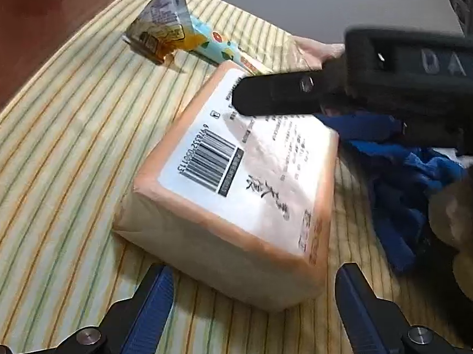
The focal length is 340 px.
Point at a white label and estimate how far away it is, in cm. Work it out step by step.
Position in the image: (253, 172)
Edges: (192, 123), (316, 191)
Span in the image = sqrt((316 - 192)**2 + (191 - 123)**2) = 141 px
Physical span ~ 6.3 cm
Distance from the camera = focal length * physical span / span in the image = 340 * 6.3 / 141 = 15.2 cm
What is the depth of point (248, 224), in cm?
12.1
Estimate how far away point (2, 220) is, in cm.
11.1
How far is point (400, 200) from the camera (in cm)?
22.8
